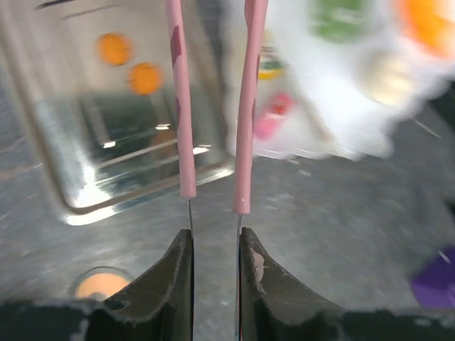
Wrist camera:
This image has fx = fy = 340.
Does the orange cookie at (x=112, y=46) lie closer than 10 in to the tips of the claw? (Y/N)
=> N
left or right for the metal tray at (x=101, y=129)
=> left
